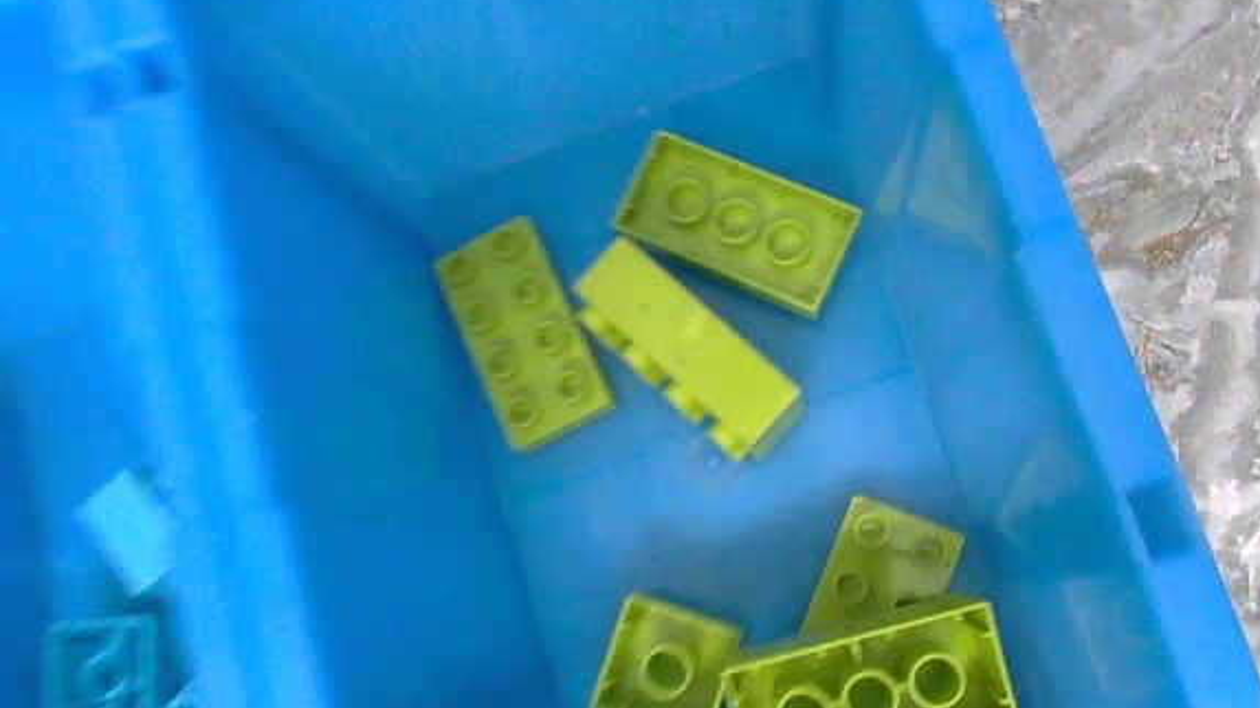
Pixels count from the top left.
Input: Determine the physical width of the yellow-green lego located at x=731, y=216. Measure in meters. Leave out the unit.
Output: 0.031
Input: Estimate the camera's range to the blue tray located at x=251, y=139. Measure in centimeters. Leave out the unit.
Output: 17.7
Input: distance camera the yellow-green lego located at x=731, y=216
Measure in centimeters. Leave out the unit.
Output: 24.1
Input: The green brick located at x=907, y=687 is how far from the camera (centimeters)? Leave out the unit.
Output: 19.7
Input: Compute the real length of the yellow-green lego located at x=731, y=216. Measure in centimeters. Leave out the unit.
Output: 6.4
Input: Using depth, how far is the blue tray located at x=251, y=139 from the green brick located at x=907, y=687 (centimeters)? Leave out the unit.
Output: 18.5
